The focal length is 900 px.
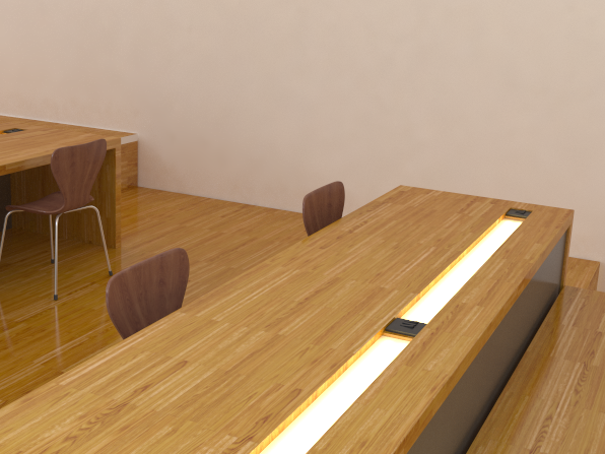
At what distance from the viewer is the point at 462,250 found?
3.06 m

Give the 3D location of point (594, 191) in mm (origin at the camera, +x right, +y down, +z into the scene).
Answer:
(1638, -200, 5029)

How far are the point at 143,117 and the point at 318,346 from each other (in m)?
4.29

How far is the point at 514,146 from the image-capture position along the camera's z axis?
5166mm

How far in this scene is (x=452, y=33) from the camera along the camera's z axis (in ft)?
17.0

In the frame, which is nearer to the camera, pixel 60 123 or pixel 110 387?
pixel 110 387

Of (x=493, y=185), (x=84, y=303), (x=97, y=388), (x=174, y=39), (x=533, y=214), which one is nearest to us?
(x=97, y=388)

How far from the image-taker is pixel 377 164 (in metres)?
5.55

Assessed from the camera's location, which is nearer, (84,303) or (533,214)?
(533,214)

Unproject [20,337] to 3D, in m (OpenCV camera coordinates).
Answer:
(-1.15, 0.45, 3.70)

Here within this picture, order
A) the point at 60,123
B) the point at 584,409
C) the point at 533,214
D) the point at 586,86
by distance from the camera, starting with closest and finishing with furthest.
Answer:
the point at 584,409 → the point at 533,214 → the point at 586,86 → the point at 60,123

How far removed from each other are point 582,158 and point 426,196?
1612 mm

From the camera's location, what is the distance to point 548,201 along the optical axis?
5.15m

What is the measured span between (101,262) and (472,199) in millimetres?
1990

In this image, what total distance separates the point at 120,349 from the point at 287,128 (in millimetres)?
3745

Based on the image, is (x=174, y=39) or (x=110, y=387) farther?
(x=174, y=39)

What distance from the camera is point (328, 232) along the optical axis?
10.5ft

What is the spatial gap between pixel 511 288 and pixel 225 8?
362 cm

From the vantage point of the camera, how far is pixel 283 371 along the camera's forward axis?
6.78 ft

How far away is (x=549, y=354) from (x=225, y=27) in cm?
350

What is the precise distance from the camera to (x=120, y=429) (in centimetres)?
178

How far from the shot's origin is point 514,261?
117 inches

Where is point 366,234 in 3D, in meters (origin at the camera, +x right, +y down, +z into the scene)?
(0.23, 0.02, 3.20)
